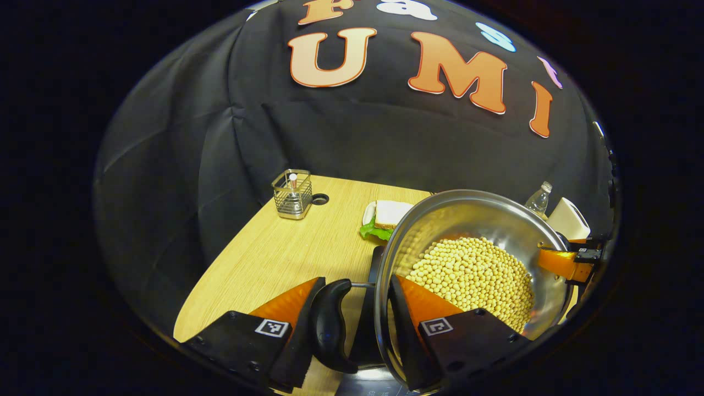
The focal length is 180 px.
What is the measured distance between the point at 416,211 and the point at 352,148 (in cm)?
45.9

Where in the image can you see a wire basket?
[292,194]

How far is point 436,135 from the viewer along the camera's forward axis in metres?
0.45

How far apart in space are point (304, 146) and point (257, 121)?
226mm

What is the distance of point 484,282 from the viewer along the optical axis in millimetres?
139

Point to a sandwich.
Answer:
[385,219]

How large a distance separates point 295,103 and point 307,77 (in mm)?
114

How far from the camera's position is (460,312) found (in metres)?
0.07

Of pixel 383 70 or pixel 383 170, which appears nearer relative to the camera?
pixel 383 70

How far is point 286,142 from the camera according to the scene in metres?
0.60

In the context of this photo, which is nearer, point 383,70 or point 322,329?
point 322,329

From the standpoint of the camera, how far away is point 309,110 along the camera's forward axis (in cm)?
50.4

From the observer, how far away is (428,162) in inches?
20.44

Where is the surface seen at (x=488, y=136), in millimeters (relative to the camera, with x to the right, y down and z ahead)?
(435, -229, 399)

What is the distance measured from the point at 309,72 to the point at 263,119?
0.866 ft

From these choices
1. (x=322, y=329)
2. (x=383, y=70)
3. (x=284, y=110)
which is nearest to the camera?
(x=322, y=329)

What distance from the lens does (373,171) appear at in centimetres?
60.0

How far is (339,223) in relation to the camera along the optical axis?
0.46 metres

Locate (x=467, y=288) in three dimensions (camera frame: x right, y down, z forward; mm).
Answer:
(128, 110, 138)

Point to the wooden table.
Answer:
(263, 258)
